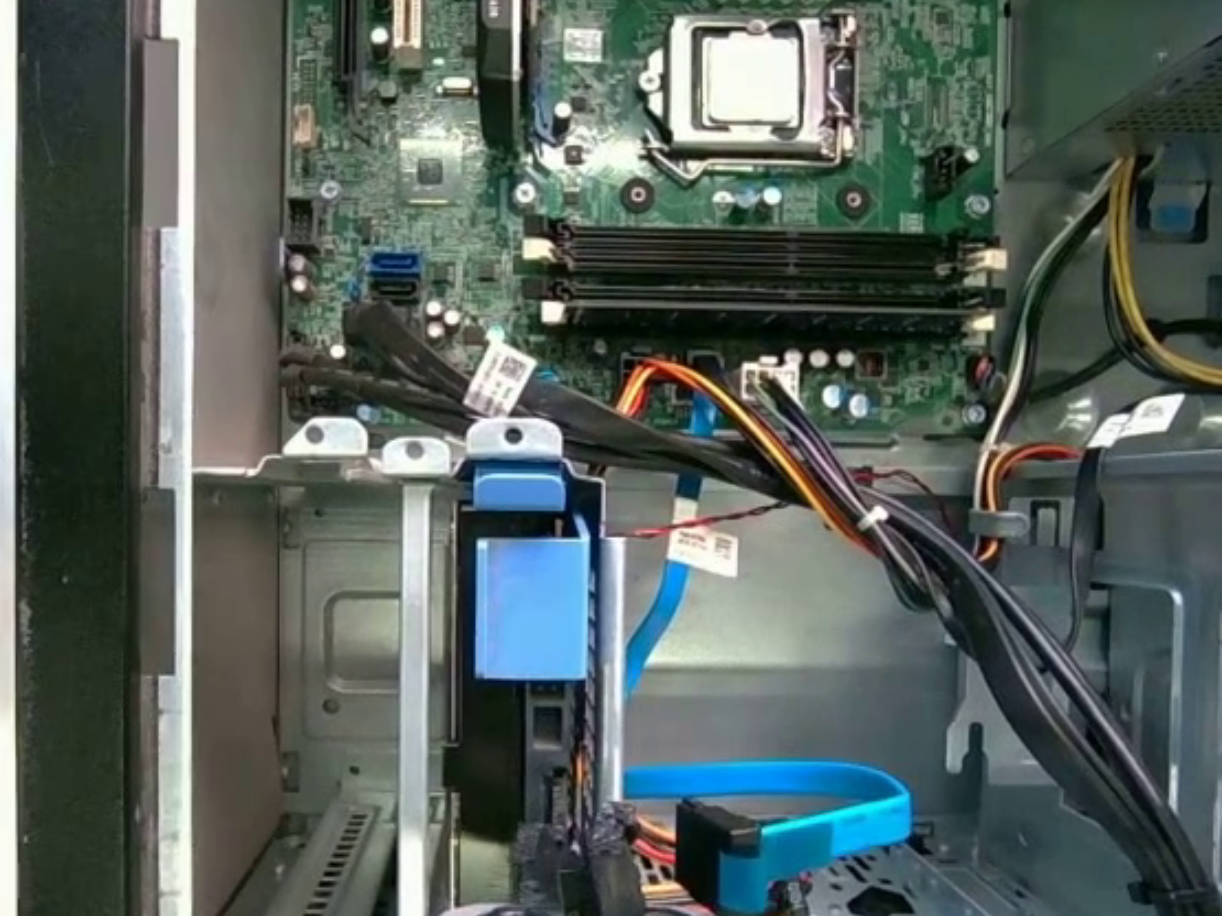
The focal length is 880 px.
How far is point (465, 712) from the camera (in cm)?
16.4
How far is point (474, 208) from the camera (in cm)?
29.6
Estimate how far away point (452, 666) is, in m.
0.17
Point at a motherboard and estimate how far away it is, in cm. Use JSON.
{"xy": [729, 179], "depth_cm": 29.7}
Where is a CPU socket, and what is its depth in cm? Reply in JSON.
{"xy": [745, 91], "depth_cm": 29.2}
